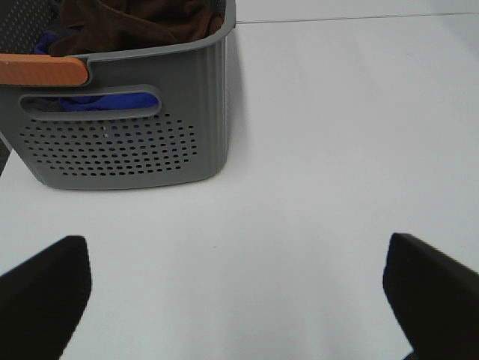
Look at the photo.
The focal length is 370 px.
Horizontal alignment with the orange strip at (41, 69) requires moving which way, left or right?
Left
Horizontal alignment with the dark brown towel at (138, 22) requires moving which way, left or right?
Left
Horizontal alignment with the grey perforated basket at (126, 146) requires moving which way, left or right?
Left
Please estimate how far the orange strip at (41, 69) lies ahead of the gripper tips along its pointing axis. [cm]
19.2 centimetres
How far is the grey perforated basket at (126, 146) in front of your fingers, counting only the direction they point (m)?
0.254 metres
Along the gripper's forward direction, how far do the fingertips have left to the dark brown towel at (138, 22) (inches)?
14.1 inches
